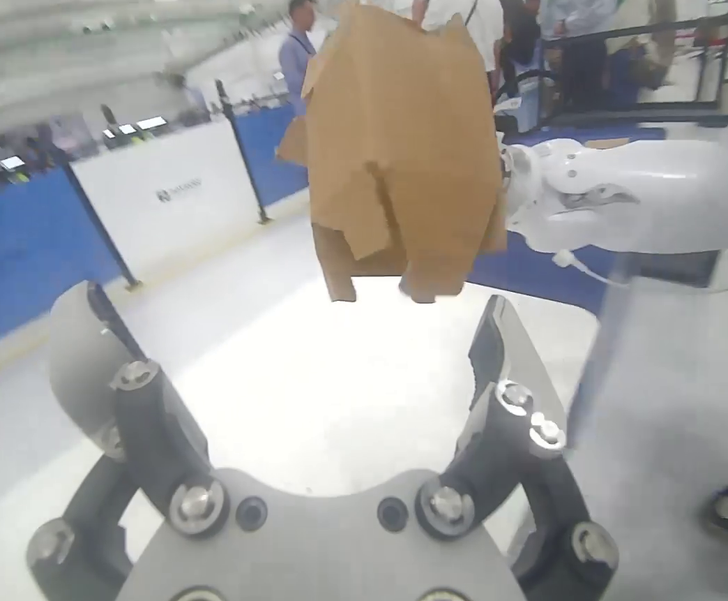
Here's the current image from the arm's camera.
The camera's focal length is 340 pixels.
For the spot at pixel (646, 320) and the spot at pixel (433, 370), how much farther from the camera is the first?
92 cm
Depth comparison between the spot at pixel (32, 211) and the spot at pixel (676, 291): which is farther?
the spot at pixel (32, 211)
Work out how far the spot at pixel (516, 296) is from the camera's viewpoint.
68 cm
What's the range from the camera to the spot at pixel (13, 215)?
200 cm
The spot at pixel (54, 233) is how far from the camera?
220 cm
Straight-line distance, the spot at pixel (32, 211) to the spot at pixel (13, 215)?
12 cm
What is the Euclidean distance between the spot at pixel (646, 320) and the spot at pixel (516, 296)?
121 cm
